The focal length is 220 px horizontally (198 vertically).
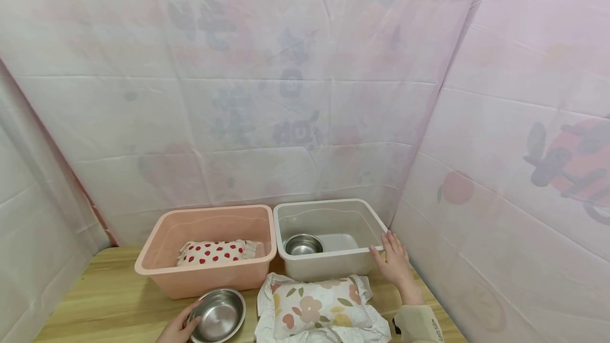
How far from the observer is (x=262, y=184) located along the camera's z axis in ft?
2.278

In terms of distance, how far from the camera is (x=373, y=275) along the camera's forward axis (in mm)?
671

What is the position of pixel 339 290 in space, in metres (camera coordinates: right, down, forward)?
(0.098, 0.335, 0.558)

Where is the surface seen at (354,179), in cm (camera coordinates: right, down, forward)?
(18.8, 3.0, 75.8)

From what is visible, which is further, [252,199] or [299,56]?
[252,199]

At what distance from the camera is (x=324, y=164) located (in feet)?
2.302

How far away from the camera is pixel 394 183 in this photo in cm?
77.0

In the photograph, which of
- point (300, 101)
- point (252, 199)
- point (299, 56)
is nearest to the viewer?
point (299, 56)

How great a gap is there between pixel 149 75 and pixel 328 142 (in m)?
0.466

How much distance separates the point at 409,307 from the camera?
1.445 ft

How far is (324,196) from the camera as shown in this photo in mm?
770

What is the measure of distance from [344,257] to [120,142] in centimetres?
67.6

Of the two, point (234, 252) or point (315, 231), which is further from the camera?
point (315, 231)

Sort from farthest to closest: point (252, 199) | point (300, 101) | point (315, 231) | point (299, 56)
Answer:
point (315, 231)
point (252, 199)
point (300, 101)
point (299, 56)

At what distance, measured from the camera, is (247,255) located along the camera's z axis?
0.687 meters

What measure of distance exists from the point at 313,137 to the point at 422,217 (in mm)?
446

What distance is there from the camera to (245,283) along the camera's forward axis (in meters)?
0.610

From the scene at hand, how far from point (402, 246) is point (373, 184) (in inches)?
10.08

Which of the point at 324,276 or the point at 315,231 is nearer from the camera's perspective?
the point at 324,276

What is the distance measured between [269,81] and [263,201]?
15.93 inches

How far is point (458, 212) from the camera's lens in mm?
571

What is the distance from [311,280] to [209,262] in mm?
297

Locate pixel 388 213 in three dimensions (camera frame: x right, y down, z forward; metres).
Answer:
(0.333, 0.174, 0.832)
